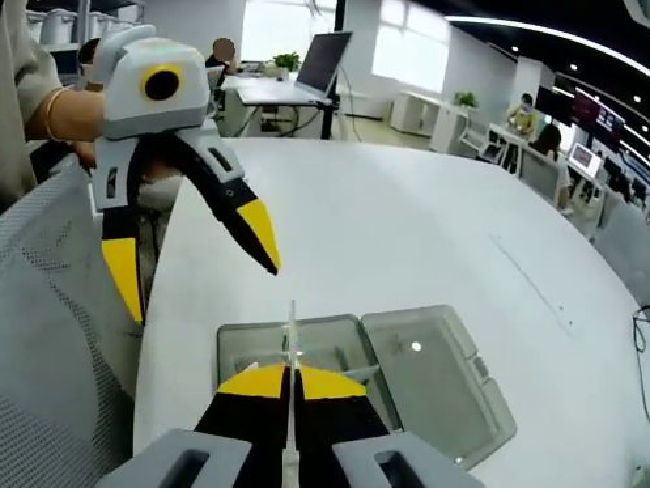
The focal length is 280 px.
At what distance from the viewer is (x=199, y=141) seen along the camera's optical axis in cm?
17.7

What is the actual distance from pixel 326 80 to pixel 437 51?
5.14 metres

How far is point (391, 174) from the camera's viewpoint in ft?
2.09

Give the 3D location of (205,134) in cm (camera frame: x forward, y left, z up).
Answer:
(18.4, 8.8, 8.4)

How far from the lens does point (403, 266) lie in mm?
369

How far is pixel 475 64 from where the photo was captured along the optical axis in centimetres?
426.6

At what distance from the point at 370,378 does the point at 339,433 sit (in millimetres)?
153

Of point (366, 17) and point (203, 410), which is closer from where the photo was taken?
point (203, 410)

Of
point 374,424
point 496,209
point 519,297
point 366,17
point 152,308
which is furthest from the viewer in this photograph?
point 366,17

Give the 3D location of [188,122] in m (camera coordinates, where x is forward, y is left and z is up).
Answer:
(0.171, 0.098, 0.090)

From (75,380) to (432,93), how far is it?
231.47 inches

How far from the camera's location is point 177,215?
1.241 feet

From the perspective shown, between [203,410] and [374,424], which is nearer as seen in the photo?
[374,424]

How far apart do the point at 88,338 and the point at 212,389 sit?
131mm

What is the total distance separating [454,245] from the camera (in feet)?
1.43

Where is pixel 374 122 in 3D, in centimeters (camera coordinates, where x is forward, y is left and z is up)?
(473.3, -96.7, 224.1)

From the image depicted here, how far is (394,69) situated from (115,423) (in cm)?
547.6

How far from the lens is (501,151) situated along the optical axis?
2848mm

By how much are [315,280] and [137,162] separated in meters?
0.23

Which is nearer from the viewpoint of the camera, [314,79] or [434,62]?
[314,79]

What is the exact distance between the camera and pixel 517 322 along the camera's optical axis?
0.31 meters

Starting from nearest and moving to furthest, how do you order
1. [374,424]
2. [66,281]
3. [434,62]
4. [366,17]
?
[374,424] → [66,281] → [366,17] → [434,62]

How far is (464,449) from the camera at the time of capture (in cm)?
15.5
